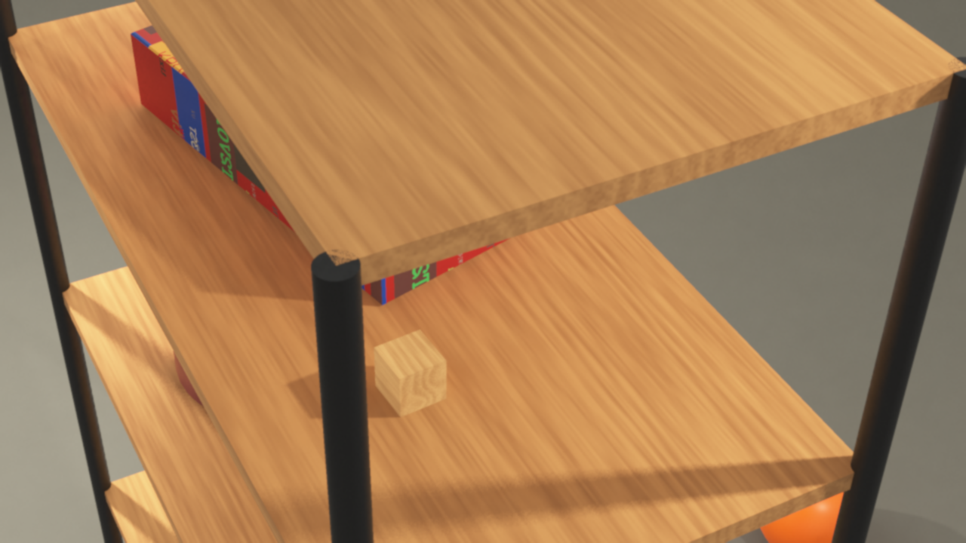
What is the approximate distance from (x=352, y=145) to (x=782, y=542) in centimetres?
80.8

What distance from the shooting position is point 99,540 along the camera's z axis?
1.17 metres

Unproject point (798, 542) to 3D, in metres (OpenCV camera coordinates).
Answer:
(0.232, 0.199, 1.127)

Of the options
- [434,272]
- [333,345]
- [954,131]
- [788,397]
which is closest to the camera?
[333,345]

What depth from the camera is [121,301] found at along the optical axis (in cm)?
86.6

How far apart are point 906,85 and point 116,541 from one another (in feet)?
2.36

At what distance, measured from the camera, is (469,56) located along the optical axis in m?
0.44

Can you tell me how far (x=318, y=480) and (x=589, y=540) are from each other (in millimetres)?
98

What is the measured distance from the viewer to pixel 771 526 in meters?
1.14

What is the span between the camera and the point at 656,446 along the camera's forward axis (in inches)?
21.85

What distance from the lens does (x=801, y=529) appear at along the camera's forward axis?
112.2cm

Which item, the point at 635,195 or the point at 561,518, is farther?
the point at 561,518

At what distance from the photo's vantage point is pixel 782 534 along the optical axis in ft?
3.71

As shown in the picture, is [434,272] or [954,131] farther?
[434,272]

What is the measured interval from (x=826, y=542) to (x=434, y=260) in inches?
31.91

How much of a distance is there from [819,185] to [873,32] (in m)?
1.10

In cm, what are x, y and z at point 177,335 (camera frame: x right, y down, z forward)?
(-11.9, 2.5, 59.7)

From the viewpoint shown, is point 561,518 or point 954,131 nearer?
point 954,131

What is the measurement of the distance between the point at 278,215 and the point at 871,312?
86.3 cm

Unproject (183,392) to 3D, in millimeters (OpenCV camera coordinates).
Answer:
(-159, 64, 810)

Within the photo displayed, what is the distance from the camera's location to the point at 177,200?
66.3cm

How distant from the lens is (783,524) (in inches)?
44.46

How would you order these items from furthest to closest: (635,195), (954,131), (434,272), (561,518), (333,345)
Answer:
(434,272) > (561,518) > (954,131) > (635,195) > (333,345)
